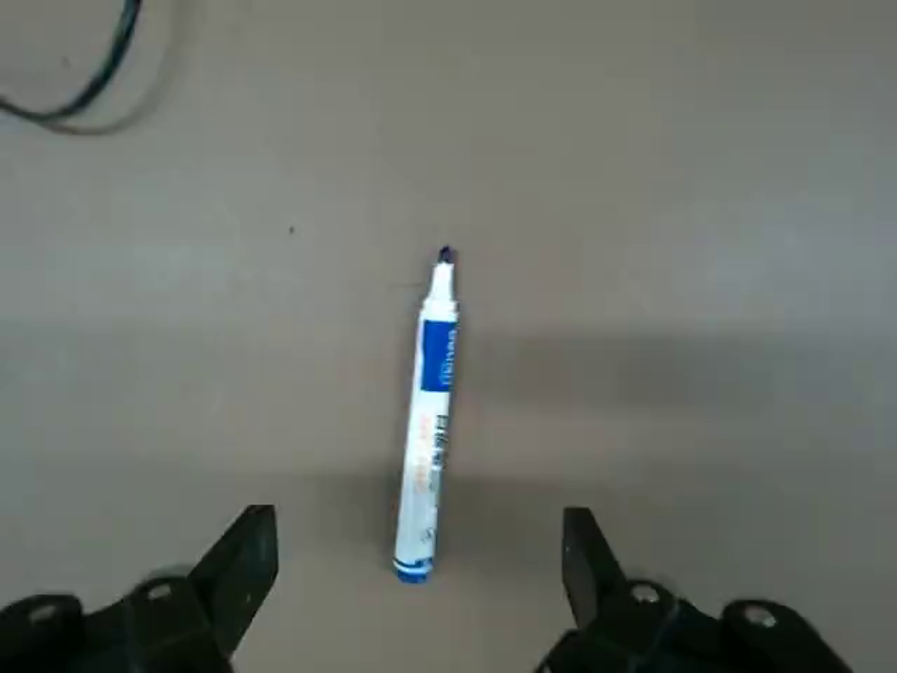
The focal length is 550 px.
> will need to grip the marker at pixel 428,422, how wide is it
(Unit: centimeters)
Just about 1.6 centimeters.
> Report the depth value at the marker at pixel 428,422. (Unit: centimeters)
It's roughly 21.9 centimeters from the lens.
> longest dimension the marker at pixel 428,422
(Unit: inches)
That's around 5.4 inches.
